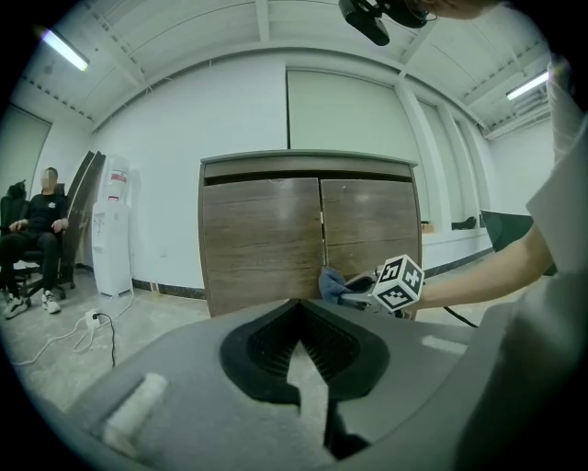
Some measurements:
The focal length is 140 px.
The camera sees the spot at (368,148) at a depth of 112 cm.
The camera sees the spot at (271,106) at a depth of 92 cm.
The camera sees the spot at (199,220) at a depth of 37 cm.
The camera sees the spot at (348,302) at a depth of 32 cm.
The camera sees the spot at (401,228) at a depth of 40 cm.
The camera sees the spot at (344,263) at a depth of 39 cm.
